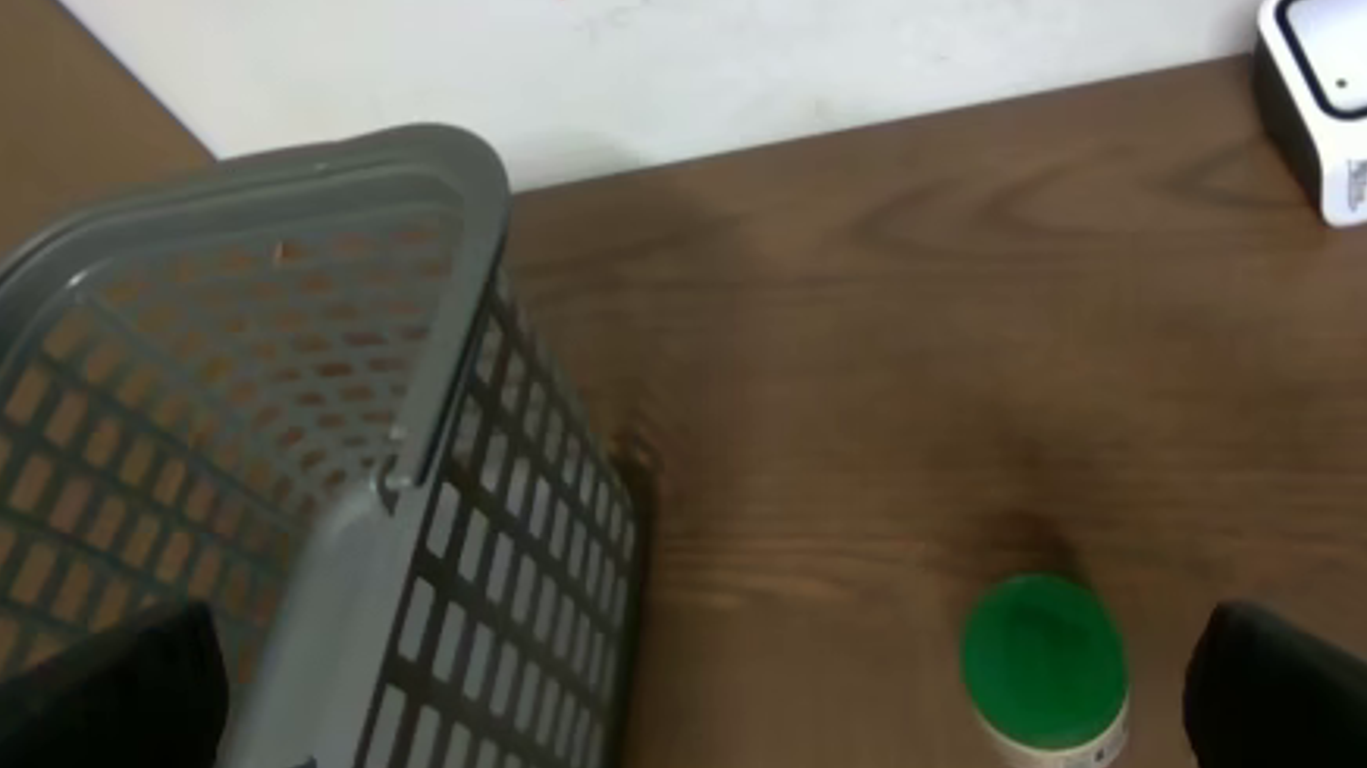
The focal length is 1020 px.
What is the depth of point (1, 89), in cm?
66.0
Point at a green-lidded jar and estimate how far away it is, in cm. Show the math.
Location: (1042, 641)
Edge pixels: (964, 678), (1127, 678)
Size in pixels = 1127 - 964 = 163 px
Real size ≈ 6.4 cm
Distance from the camera = focal length · real size / size in pixels = 1020 · 6.4 / 163 = 40.0 cm
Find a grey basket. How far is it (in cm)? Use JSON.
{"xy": [239, 415], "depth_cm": 58.1}
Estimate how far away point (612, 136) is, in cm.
77.3
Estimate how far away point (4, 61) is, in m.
0.666
